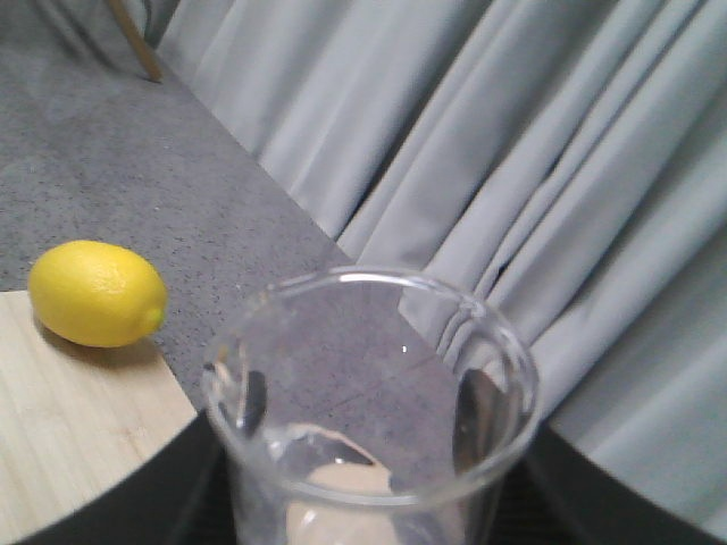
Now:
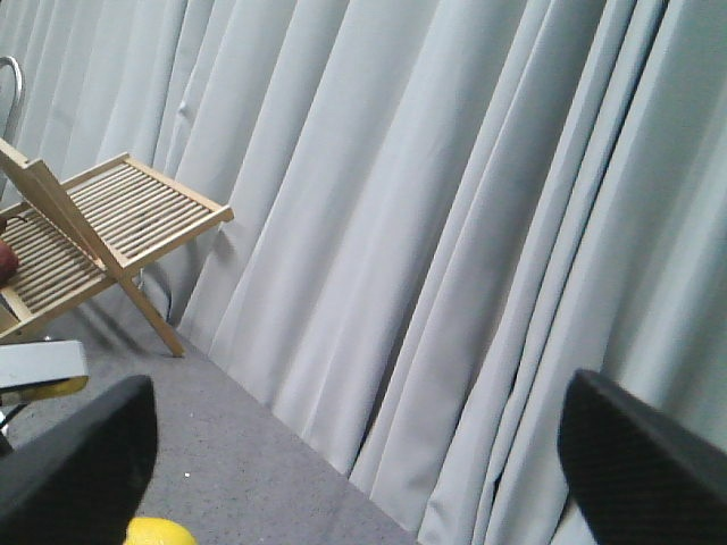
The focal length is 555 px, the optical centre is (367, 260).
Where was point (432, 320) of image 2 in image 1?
[469, 78]
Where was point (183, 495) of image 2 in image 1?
[152, 227]
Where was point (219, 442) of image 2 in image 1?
[198, 181]
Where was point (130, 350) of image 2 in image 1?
[98, 61]
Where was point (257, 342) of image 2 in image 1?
[248, 79]
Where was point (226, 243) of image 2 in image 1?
out of view
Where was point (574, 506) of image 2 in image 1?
[580, 306]
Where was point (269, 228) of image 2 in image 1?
out of view
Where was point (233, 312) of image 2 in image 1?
[222, 39]
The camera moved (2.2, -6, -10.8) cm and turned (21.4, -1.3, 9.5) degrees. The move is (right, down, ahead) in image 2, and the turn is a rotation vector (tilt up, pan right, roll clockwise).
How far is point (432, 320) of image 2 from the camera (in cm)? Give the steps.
In image 1: (469, 78)
Lens distortion: small
With the camera's turn undone = (469, 78) rotated by (-21.4, 1.3, -9.5) degrees = (463, 276)
Disparity in y = 276 - 320 = -44 px
Pixels from centre = 276 - 260 = 16 px
Depth = (focal length * move down - pixels from centre * move ahead) / disparity = (555 * (-6) - 16 * (-10.8)) / (-44) = (-3330 - (-172.8)) / (-44) = -3157.2 / (-44) = 71.8 cm
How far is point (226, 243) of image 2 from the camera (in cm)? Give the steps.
In image 1: out of view, so can't triangulate
Depth by eye ~ 103.9 cm
